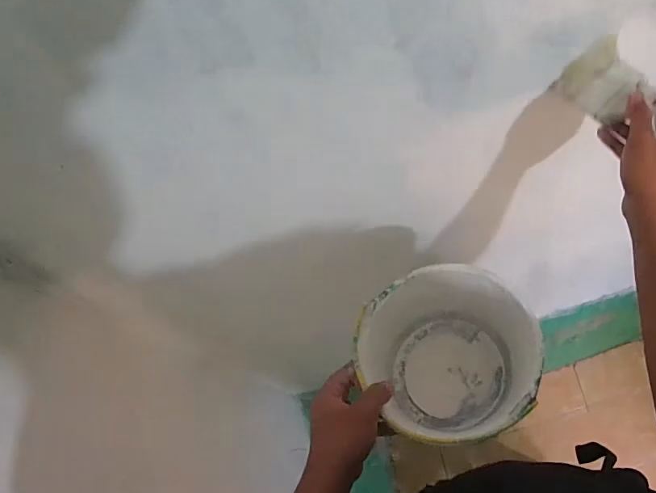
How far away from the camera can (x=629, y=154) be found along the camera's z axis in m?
0.369

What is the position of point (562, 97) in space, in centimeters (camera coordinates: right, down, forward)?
(24.6, -16.3, 47.2)

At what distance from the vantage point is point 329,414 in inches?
17.46

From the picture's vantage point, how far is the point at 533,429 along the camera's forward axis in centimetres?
184.8

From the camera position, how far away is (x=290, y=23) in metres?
0.358

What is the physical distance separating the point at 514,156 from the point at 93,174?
0.470 m

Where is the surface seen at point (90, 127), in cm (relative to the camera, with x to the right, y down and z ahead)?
(-21.4, -10.7, 40.0)

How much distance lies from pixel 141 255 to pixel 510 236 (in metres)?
0.547

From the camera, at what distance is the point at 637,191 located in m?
0.366

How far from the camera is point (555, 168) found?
0.599 metres

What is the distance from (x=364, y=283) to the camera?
74.9 cm

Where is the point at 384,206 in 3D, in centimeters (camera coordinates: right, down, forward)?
(6.8, -5.0, 60.6)

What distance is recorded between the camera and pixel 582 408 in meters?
1.742

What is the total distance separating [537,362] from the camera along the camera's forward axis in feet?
1.450
